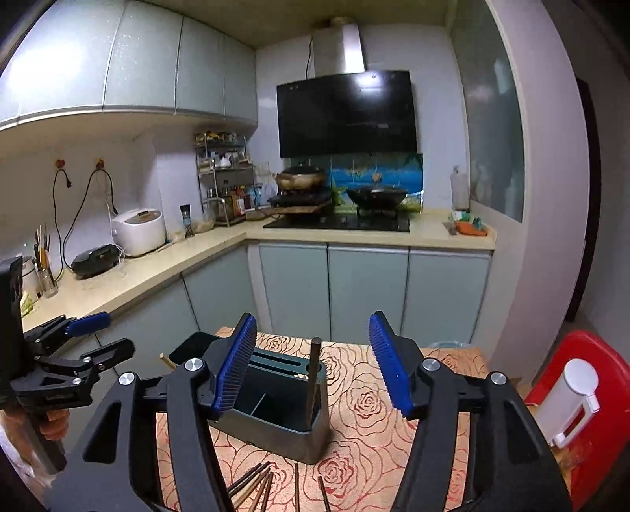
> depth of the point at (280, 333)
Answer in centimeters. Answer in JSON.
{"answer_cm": 138.3}
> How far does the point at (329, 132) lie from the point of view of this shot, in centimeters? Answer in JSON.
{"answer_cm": 130.4}
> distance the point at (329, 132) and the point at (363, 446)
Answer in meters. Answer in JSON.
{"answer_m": 1.453}
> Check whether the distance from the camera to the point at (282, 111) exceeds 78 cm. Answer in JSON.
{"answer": true}
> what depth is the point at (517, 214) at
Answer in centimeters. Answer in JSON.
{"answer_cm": 59.9}
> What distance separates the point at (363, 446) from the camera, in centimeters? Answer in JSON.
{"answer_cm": 28.0}
